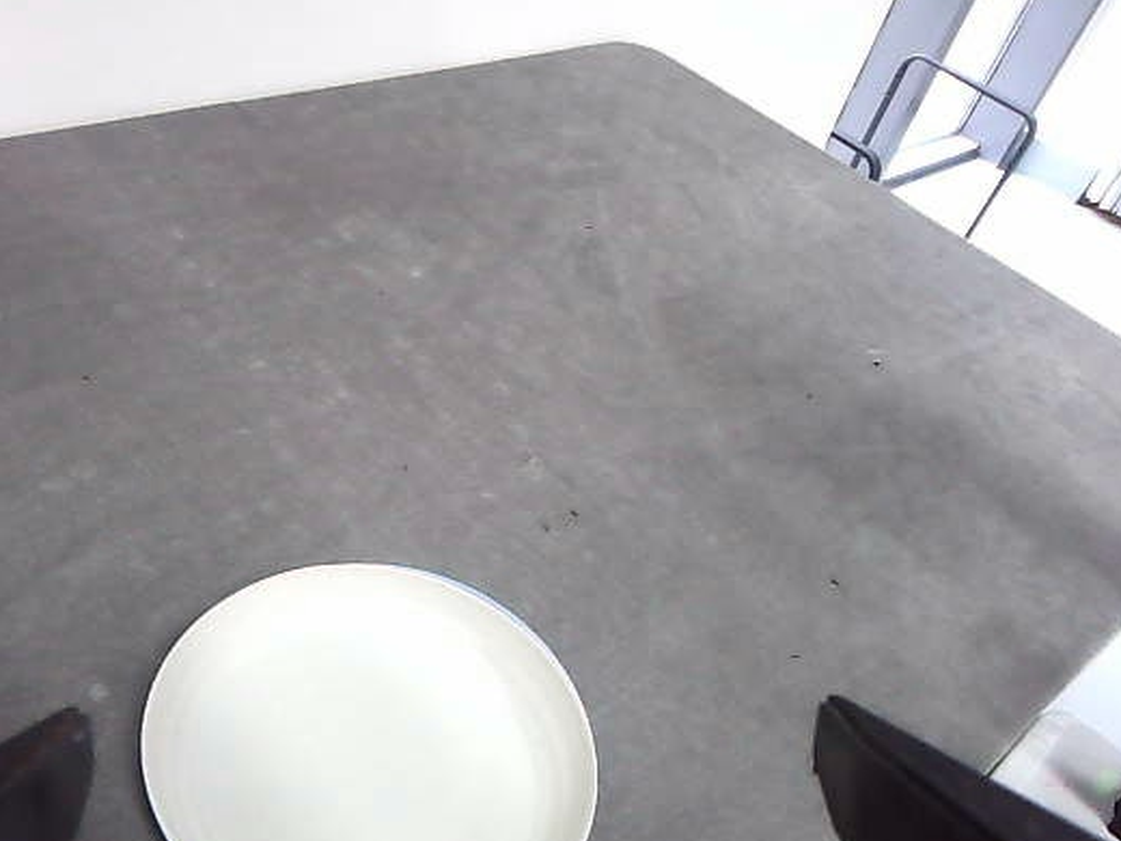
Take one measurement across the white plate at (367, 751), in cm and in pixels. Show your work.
True span ≈ 20.7 cm
Opposite edges: (143, 765), (596, 765)
Apparent span = 596 − 143 = 453 px
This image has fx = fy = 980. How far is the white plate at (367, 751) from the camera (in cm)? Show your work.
Depth = focal length × true span ÷ apparent span = 980 × 20.7 ÷ 453 = 44.8 cm
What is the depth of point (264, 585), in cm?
49.7
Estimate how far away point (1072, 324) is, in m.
0.886
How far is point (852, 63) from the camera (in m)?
1.532
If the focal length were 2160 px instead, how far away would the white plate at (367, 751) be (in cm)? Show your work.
Depth = focal length × true span ÷ apparent span = 2160 × 20.7 ÷ 453 = 98.7 cm
